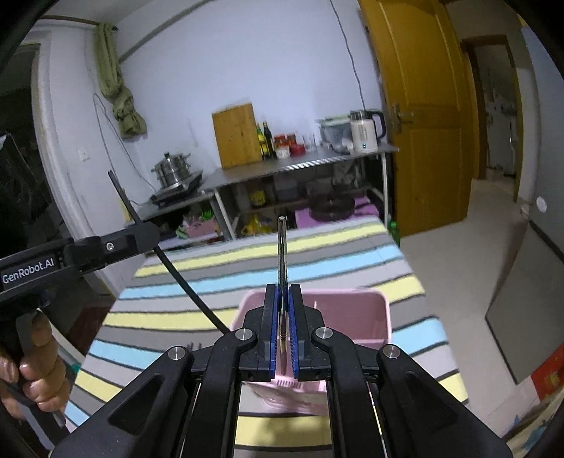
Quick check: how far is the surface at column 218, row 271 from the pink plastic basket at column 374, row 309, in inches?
15.9 in
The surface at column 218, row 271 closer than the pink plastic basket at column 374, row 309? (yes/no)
no
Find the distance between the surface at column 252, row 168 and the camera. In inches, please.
51.4 in
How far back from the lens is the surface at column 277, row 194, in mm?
1539 mm
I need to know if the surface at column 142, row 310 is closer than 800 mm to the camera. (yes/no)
yes
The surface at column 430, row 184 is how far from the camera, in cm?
125.9 cm
